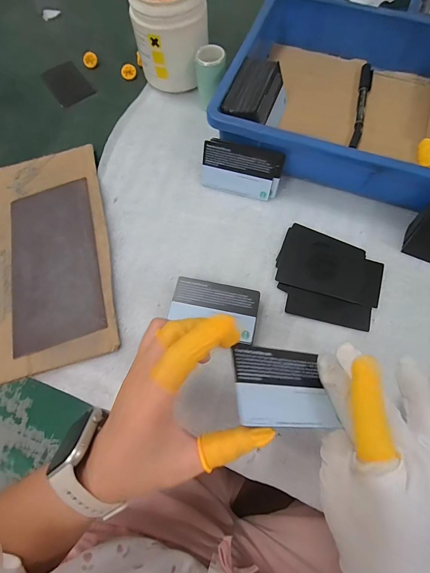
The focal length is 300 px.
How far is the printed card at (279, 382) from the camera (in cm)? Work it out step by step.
Edge pixels: (237, 411), (335, 411)
Real size ≈ 6.6 cm
Size in pixels = 335 - 237 = 98 px
Depth = focal length × real size / size in pixels = 300 × 6.6 / 98 = 20.2 cm
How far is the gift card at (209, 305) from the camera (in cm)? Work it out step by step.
Edge pixels: (171, 300), (256, 318)
Real size ≈ 8.7 cm
Size in pixels = √((256 - 171)² + (318 - 300)²) = 87 px
Depth = focal length × real size / size in pixels = 300 × 8.7 / 87 = 30.0 cm
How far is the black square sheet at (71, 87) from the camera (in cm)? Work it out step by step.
Edge pixels: (55, 66), (79, 101)
Real size ≈ 6.4 cm
Size in pixels = √((79 - 55)² + (101 - 66)²) = 42 px
Depth = focal length × real size / size in pixels = 300 × 6.4 / 42 = 45.7 cm
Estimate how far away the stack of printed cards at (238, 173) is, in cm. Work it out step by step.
Edge pixels: (202, 161), (280, 178)
Real size ≈ 9.3 cm
Size in pixels = √((280 - 202)² + (178 - 161)²) = 80 px
Depth = focal length × real size / size in pixels = 300 × 9.3 / 80 = 34.9 cm
